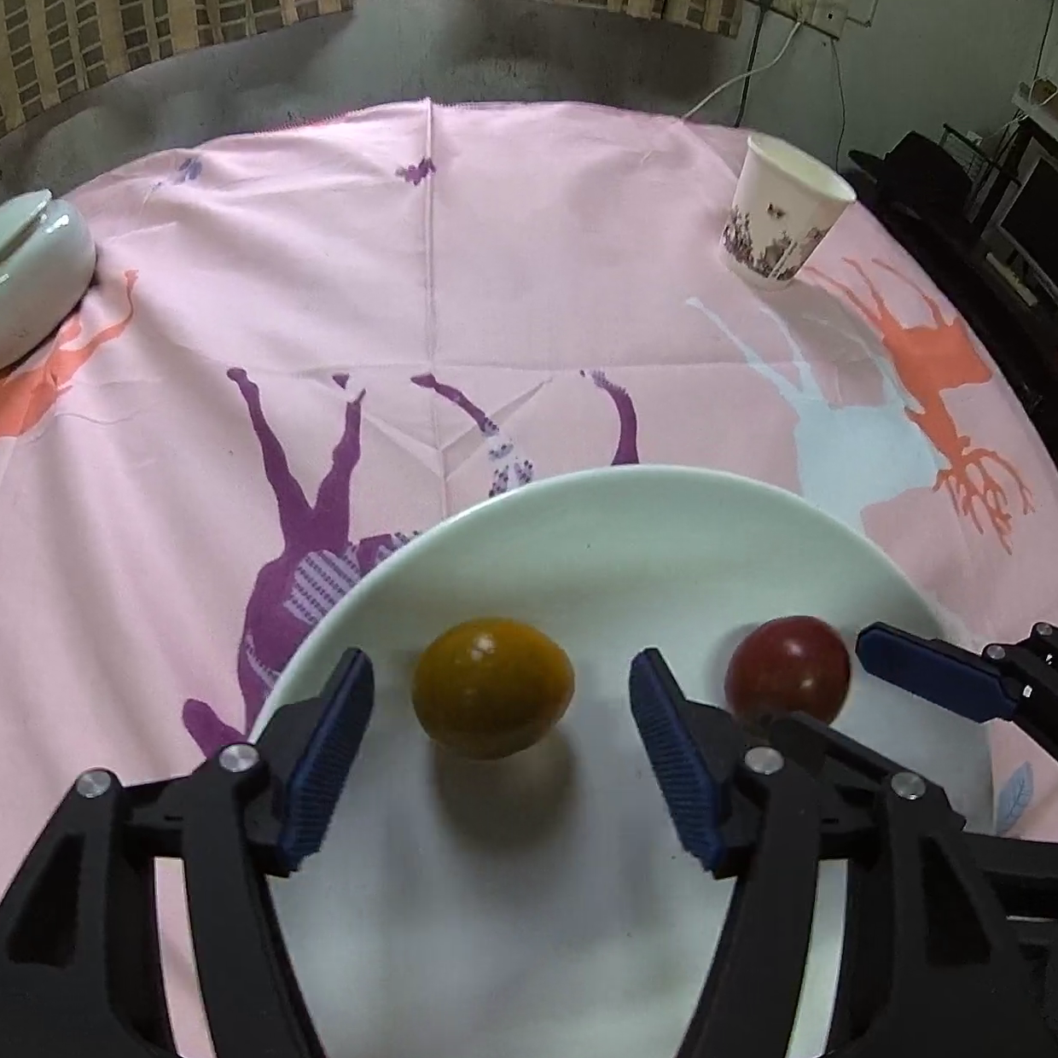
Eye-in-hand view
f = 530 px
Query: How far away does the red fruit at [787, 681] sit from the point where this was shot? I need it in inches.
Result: 5.3 inches.
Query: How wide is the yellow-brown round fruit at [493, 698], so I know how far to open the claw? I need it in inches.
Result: 1.6 inches.
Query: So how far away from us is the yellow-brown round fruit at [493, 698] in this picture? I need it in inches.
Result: 4.8 inches.
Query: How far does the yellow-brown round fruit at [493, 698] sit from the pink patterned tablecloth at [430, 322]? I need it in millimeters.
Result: 184 millimeters.
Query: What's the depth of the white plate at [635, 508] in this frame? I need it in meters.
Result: 0.162 meters.
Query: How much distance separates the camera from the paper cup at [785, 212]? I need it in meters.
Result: 0.224 meters.
